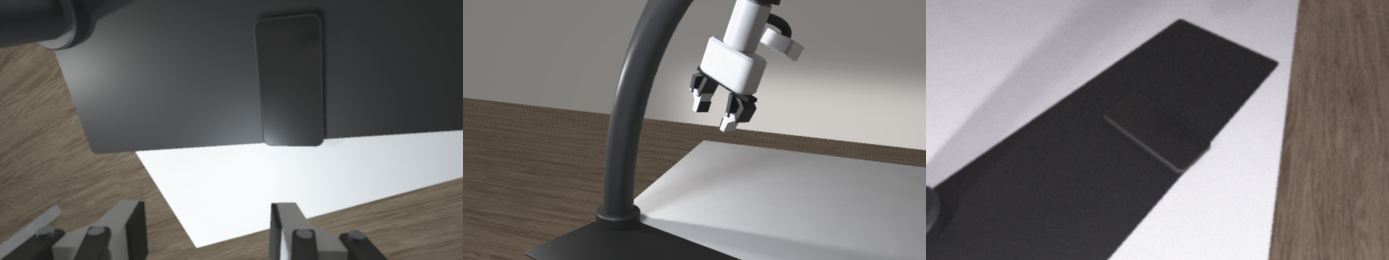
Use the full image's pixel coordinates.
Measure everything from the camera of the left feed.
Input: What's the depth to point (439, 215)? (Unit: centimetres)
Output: 133.5 centimetres
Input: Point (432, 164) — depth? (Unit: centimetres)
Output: 36.3 centimetres
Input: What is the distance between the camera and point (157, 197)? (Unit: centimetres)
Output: 176.4 centimetres
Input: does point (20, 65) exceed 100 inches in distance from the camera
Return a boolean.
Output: false
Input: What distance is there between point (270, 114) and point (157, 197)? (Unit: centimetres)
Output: 150.2 centimetres
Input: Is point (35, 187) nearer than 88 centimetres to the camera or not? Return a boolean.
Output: false
